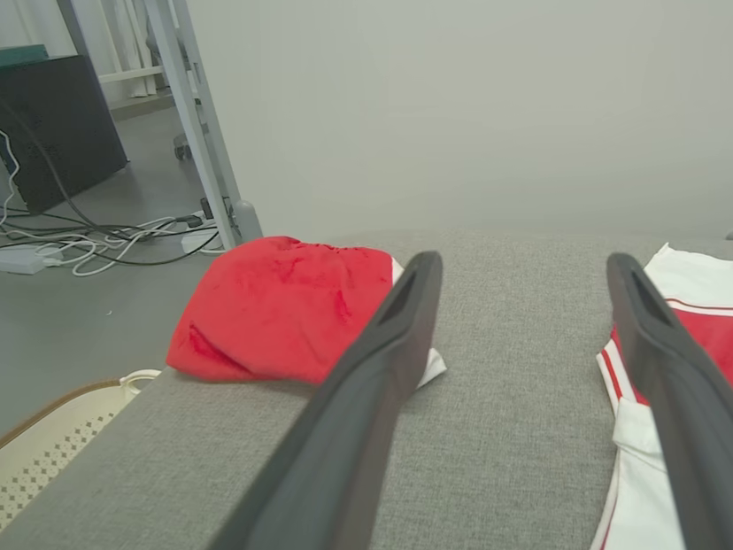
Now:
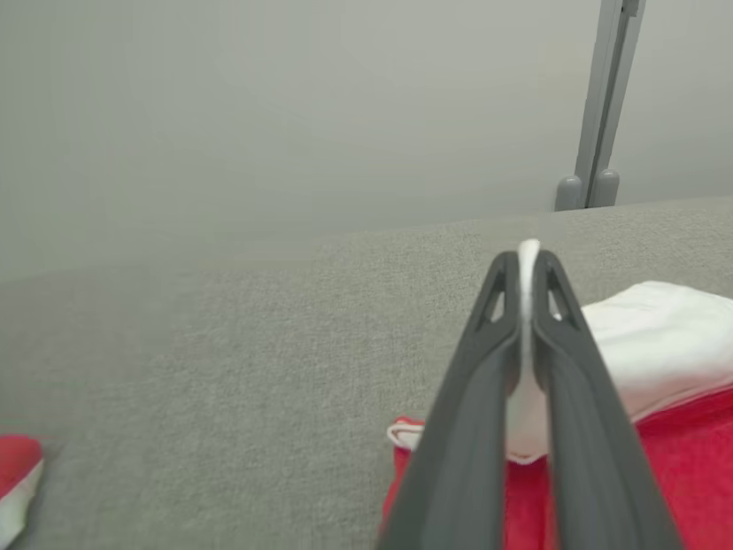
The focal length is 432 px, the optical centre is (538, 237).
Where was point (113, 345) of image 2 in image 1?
[457, 258]
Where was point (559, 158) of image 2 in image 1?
[731, 212]
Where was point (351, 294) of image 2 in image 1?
[581, 256]
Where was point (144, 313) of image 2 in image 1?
[469, 248]
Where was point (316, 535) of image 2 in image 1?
[570, 343]
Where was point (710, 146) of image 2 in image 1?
out of view
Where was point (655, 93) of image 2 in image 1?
out of view
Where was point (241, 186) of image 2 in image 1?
[490, 207]
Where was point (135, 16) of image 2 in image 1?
[459, 94]
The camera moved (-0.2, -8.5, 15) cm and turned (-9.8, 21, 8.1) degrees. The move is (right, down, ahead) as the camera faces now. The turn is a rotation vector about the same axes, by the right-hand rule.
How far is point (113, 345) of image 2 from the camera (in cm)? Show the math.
Same point in image 1: (457, 258)
Lens distortion: too large to triangulate
Estimated depth ≈ 22.2 cm
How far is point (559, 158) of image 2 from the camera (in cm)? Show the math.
Same point in image 1: (731, 212)
Lens distortion: small
Without the rotation = (731, 212) rotated by (9.8, -21, -8.1) degrees = (554, 126)
Parallax in y = 126 - 158 = -32 px
Pixels from centre = 126 - 237 = -111 px
Depth = (focal length · move down - pixels from centre · move ahead) / parallax = (432 · (-8.5) - (-111) · 15) / (-32) = (-3672 - (-1665)) / (-32) = -2007 / (-32) = 62.7 cm
